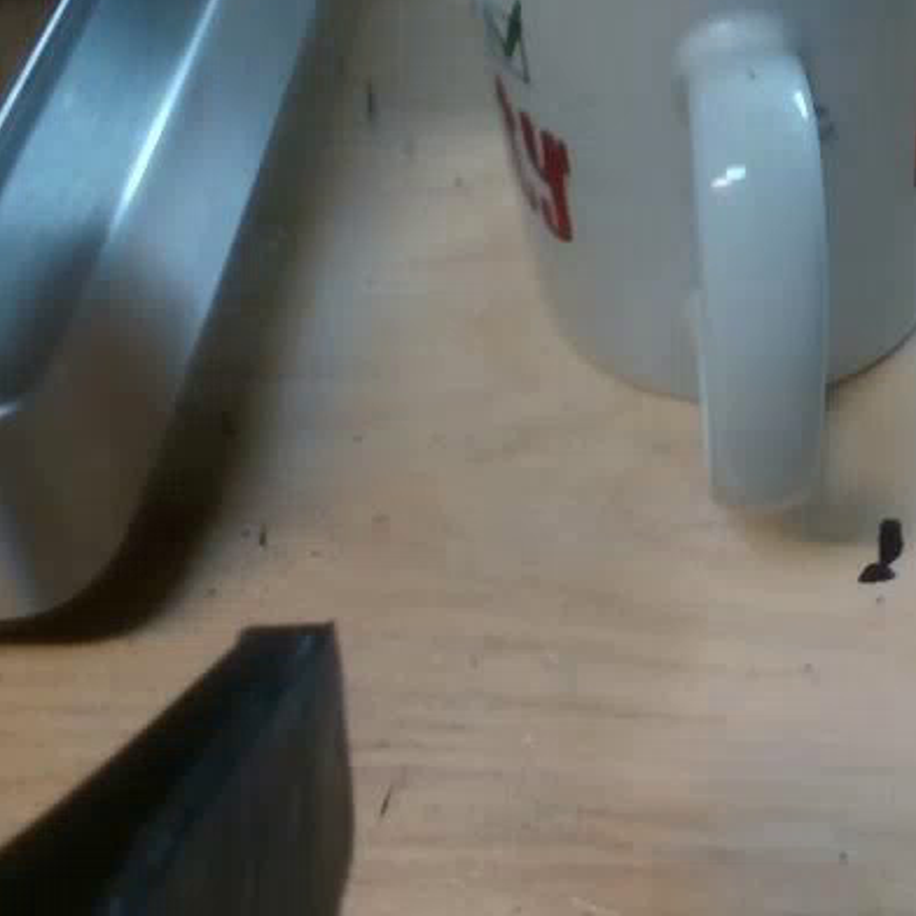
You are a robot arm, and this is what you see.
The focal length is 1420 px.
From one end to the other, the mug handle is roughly 3 inches.
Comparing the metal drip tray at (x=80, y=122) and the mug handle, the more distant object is the metal drip tray.
